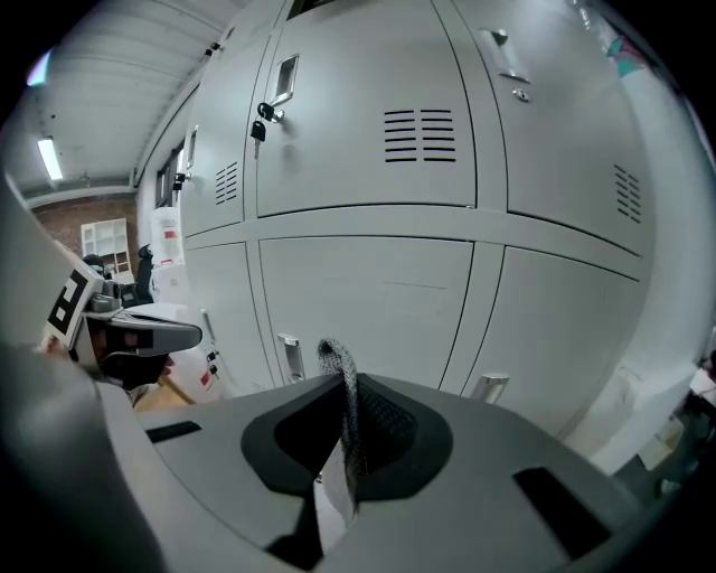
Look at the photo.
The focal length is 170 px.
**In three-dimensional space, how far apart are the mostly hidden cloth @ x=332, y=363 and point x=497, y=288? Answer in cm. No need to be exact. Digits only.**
16

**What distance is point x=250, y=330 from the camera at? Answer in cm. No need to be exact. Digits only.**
28

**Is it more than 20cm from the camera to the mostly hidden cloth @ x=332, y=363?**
no

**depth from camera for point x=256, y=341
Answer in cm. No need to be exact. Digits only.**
28

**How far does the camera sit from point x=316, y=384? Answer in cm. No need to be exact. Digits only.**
9

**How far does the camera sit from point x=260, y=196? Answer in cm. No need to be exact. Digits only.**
20

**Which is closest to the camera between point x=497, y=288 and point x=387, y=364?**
point x=497, y=288

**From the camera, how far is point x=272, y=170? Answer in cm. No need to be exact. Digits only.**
18

